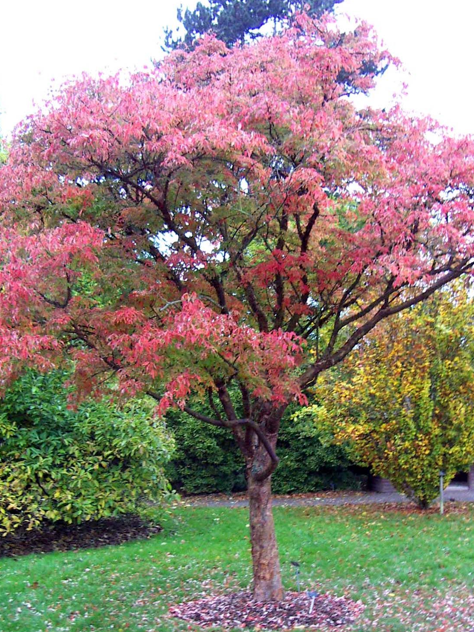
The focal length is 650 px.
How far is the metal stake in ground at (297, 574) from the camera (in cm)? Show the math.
Opposite edges: (292, 560), (300, 592)
Physical size ~ 30.2 cm
Size in the image = sqrt((300 - 292)**2 + (592 - 560)**2) = 33 px
Distance from the camera = focal length * physical size / size in the image = 650 * 30.2 / 33 = 594.8 cm
